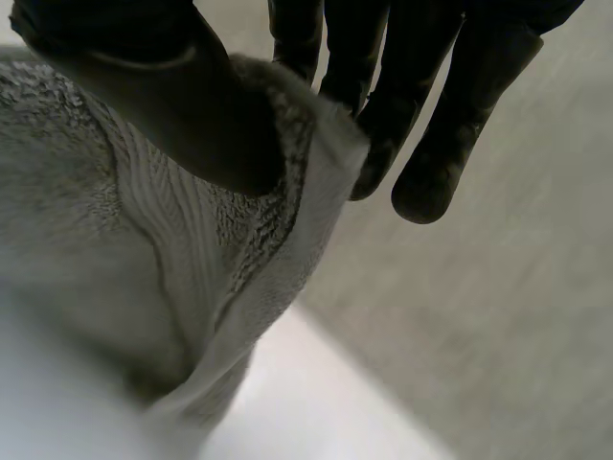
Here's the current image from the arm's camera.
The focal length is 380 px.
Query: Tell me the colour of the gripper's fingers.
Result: The fingers are black.
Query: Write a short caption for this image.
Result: Robotic hand at the edge of a cloth
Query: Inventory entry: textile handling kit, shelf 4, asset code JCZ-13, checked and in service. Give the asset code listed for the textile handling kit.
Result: The asset code listed is JCZ-13.
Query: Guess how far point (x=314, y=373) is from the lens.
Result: Depth: 62.4cm.
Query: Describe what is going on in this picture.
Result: A dark robotic hand reaches in from the top of the frame, with its thumb against the edge of a piece of textured, towel-like fabric. The fabric hangs in folds over a pale surface, and a blurry, plain greyish background fills the right side.
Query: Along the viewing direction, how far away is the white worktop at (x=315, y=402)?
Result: I'd say 57.1cm.
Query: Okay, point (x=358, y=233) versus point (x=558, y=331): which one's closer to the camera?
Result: Point (x=558, y=331) is closer.
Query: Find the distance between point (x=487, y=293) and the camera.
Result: The camera is 59.5cm from point (x=487, y=293).
